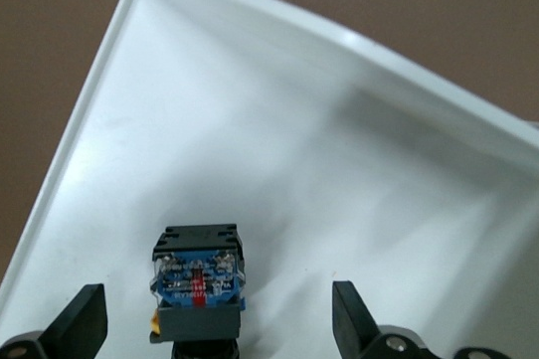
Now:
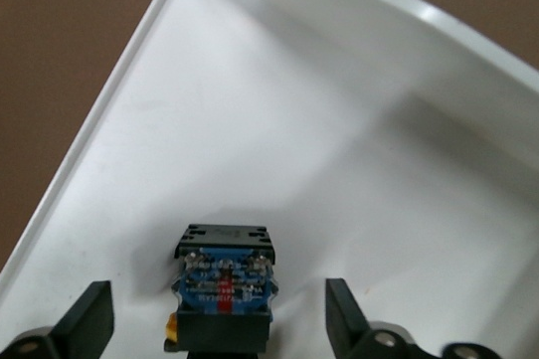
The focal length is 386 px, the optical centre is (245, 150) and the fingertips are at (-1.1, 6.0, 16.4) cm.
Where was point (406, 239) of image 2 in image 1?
[369, 223]
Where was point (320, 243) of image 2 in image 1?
[287, 233]
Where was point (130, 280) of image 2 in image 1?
[119, 280]
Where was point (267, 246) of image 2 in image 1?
[231, 245]
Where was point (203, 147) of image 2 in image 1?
[172, 155]
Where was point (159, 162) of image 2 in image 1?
[134, 172]
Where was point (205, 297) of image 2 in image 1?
[180, 295]
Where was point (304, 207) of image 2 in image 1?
[270, 201]
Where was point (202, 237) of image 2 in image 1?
[175, 240]
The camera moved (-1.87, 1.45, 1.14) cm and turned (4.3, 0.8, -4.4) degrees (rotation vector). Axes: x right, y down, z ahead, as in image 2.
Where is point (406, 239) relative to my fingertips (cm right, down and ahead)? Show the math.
In image 1: (369, 223)
Lens distortion: small
With the camera's turn undone = (369, 223) rotated by (-4.3, -0.8, 4.4) degrees = (358, 262)
Shift in x = 358 − 406 = -48 px
Pixels from centre = 358 − 245 = 113 px
Depth = (focal length × move right − pixels from centre × move ahead) / shift = (386 × (-1.87) − 113 × 1.14) / (-48) = (-721.82 − 128.82) / (-48) = -850.64 / (-48) = 17.7 cm
Right of the camera = (x − centre x) × depth / focal length = (406 − 245) × 17.7 / 386 = 7.4 cm
Down from the camera = (y − centre y) × depth / focal length = (239 − 150) × 17.7 / 386 = 4.1 cm
Offset = (right, down, depth) − fingertips = (7.4, 4.1, 17.7) − (-1.1, 6.0, 16.4) = (8.5, -1.9, 1.3) cm
Would closing now pinch that exact spot? no
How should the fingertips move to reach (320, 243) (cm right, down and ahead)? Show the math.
In image 1: (287, 233)
Lens distortion: small
With the camera's turn undone = (287, 233) rotated by (-4.3, -0.8, 4.4) degrees = (275, 267)
Shift in x = 275 − 320 = -45 px
Pixels from centre = 275 − 245 = 30 px
Depth = (focal length × move right − pixels from centre × move ahead) / shift = (386 × (-1.87) − 30 × 1.14) / (-45) = (-721.82 − 34.2) / (-45) = -756.02 / (-45) = 16.8 cm
Right of the camera = (x − centre x) × depth / focal length = (320 − 245) × 16.8 / 386 = 3.3 cm
Down from the camera = (y − centre y) × depth / focal length = (243 − 150) × 16.8 / 386 = 4.0 cm
Offset = (right, down, depth) − fingertips = (3.3, 4.0, 16.8) − (-1.1, 6.0, 16.4) = (4.4, -2.0, 0.4) cm
Would closing now pinch that exact spot? no
